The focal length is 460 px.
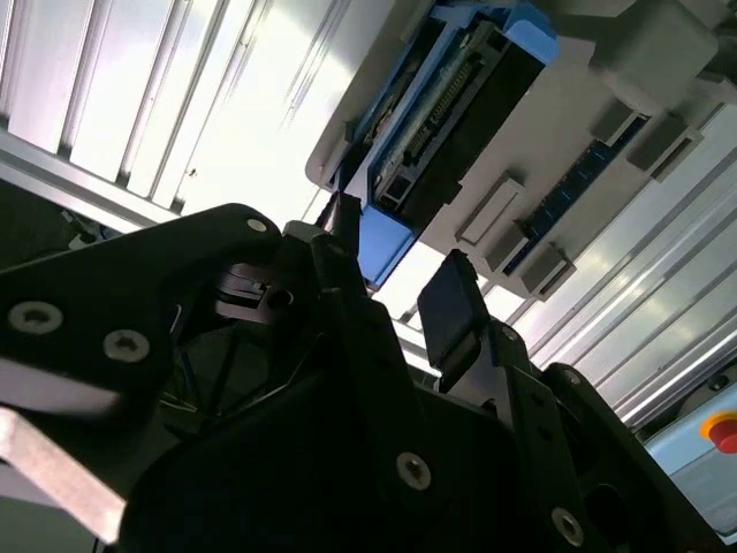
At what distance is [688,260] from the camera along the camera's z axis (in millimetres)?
359

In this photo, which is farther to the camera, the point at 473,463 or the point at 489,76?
the point at 489,76

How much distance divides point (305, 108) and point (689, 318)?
0.362 meters

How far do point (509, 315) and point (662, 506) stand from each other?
30.4cm

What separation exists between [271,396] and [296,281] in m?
0.036

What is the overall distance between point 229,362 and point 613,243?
3.994ft

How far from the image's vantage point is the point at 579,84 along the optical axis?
0.924 ft

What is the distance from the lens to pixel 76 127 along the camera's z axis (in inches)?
11.90

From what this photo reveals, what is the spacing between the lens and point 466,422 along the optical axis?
0.294 ft

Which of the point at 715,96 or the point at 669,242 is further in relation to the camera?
the point at 669,242

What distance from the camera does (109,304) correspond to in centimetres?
7.2

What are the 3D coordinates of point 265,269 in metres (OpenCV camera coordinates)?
(-0.023, -0.001, 0.105)

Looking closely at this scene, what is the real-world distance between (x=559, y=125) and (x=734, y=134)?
126 mm

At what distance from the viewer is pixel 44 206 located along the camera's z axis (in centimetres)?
120.2

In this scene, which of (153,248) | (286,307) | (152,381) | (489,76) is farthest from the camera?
(489,76)

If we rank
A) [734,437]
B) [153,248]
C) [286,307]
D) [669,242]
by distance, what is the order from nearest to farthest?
[153,248], [286,307], [669,242], [734,437]

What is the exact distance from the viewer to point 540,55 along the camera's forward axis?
0.131m

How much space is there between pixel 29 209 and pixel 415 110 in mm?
1392

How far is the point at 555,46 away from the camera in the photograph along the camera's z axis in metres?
0.128

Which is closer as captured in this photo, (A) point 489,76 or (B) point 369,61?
(A) point 489,76

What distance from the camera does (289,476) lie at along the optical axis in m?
0.066

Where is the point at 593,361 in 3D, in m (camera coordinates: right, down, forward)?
(0.207, 0.080, 0.414)

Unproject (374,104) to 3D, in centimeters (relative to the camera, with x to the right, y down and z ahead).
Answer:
(0.5, -10.3, 27.9)
